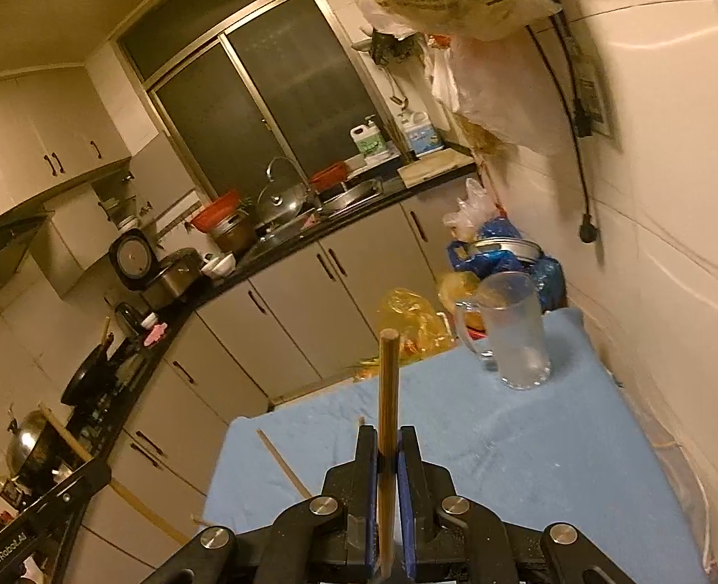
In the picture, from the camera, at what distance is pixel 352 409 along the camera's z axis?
22.21 inches

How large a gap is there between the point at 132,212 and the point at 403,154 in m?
1.613

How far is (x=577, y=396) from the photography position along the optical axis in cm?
38.0

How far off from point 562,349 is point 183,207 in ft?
6.642

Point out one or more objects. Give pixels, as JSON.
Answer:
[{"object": "tiled wall", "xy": [701, 179]}, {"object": "clear glass mug", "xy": [516, 330]}]

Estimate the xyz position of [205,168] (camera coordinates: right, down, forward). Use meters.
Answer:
(-0.905, -0.754, 1.849)

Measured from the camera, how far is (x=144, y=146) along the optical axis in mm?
1650

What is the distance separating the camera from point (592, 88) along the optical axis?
324 mm

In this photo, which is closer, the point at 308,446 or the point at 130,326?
the point at 308,446

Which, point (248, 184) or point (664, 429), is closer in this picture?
point (664, 429)

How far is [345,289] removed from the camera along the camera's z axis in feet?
5.026

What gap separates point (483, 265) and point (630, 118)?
592 millimetres

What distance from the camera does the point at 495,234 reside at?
1.029 m

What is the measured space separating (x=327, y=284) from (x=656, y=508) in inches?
55.33

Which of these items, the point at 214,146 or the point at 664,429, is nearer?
the point at 664,429

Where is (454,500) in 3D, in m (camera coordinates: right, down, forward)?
(0.023, 0.051, 0.073)

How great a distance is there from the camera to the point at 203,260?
6.300 feet

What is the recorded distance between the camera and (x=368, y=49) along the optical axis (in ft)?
4.390
